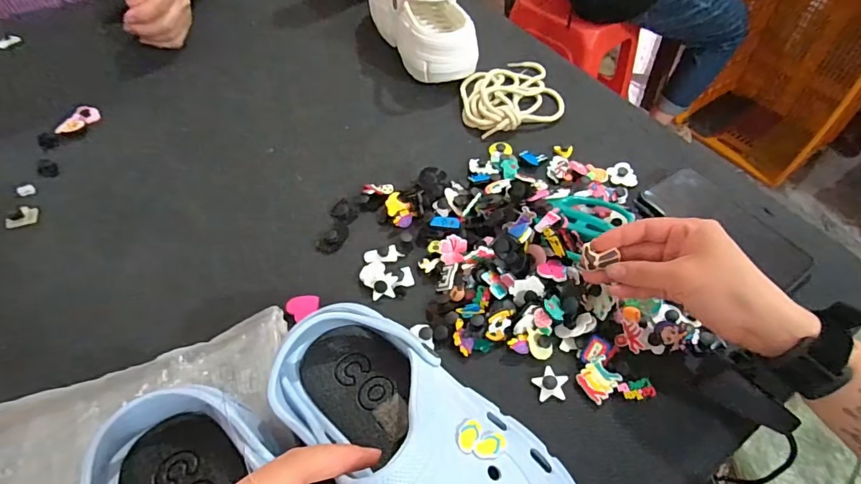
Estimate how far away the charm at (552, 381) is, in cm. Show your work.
Endpoints: (531, 380), (568, 380)
Physical size ≈ 3.0 cm
Apparent size = 568 - 531 = 37 px
Focal length ≈ 450 px
Distance = focal length · physical size / apparent size = 450 · 3.0 / 37 = 36.5 cm
